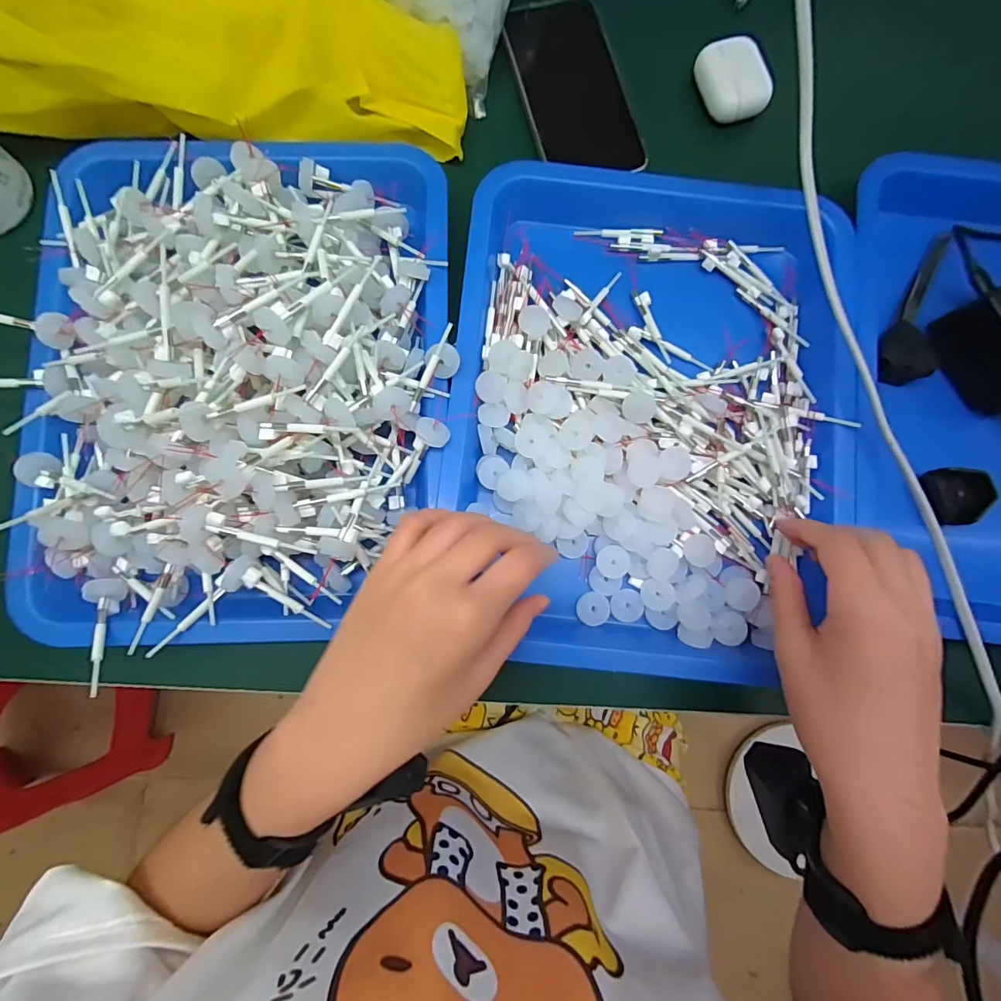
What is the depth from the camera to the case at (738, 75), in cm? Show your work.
Edges: (718, 40), (748, 120)
Real size across the line of sight ~ 6.4 cm
Size in the image = sqrt((748 - 718)**2 + (120 - 40)**2) = 85 px
Focal length ~ 460 px
Distance from the camera = focal length * real size / size in the image = 460 * 6.4 / 85 = 34.6 cm
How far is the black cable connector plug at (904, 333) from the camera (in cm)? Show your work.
Edges: (936, 237), (918, 380)
Real size across the line of sight ~ 10.0 cm
Size in the image = sqrt((936 - 918)**2 + (380 - 237)**2) = 144 px
Distance from the camera = focal length * real size / size in the image = 460 * 10.0 / 144 = 31.9 cm
